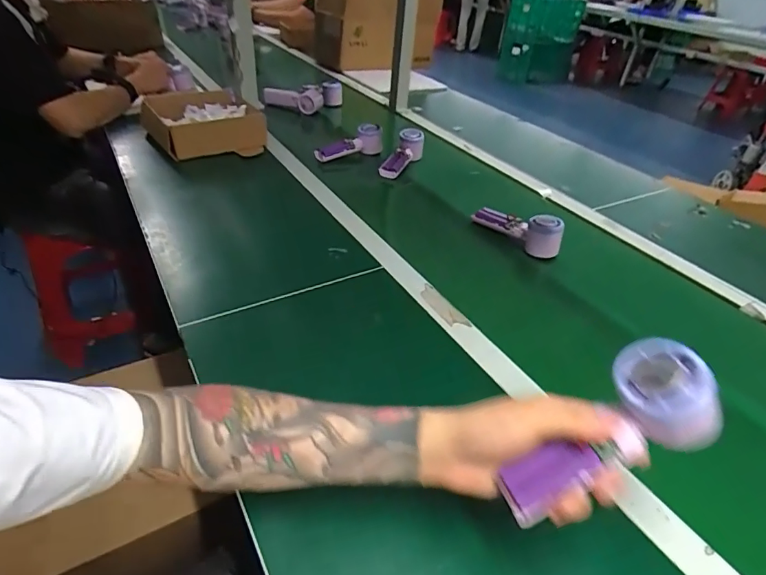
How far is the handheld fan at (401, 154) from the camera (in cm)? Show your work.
Endpoints: (419, 129), (390, 179)
Actual size ≈ 13.1 cm
Apparent size = √((419 - 390)² + (179 - 129)²) = 58 px
Focal length ≈ 450 px
Depth = focal length · actual size / apparent size = 450 · 13.1 / 58 = 101.6 cm
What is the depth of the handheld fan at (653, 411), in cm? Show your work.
Endpoints: (498, 474), (714, 375)
Actual size ≈ 17.2 cm
Apparent size = √((714 - 498)² + (474 - 375)²) = 238 px
Depth = focal length · actual size / apparent size = 450 · 17.2 / 238 = 32.5 cm
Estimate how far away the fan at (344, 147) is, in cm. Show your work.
Endpoints: (313, 151), (382, 141)
Actual size ≈ 15.8 cm
Apparent size = √((382 - 313)² + (151 - 141)²) = 70 px
Depth = focal length · actual size / apparent size = 450 · 15.8 / 70 = 101.6 cm
